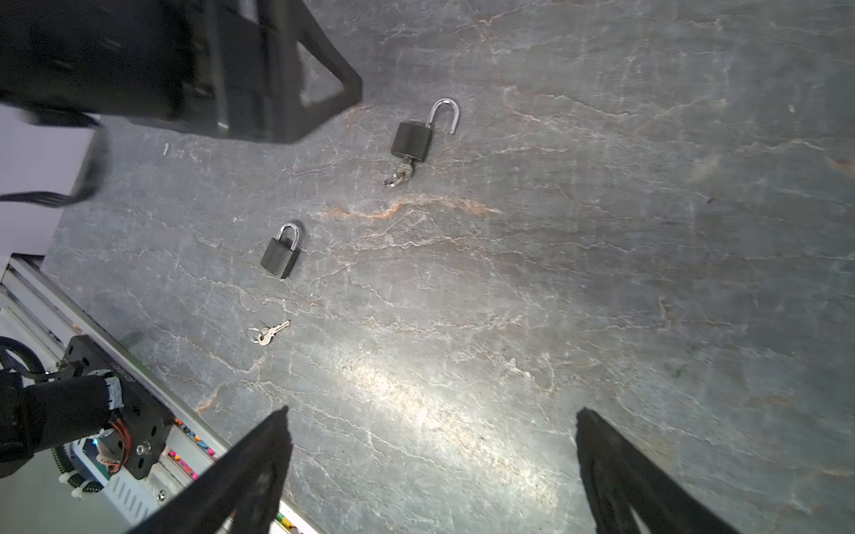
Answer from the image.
Prompt: How far away from the fingertips is the padlock @ (280, 254), in mm?
Response: 260 millimetres

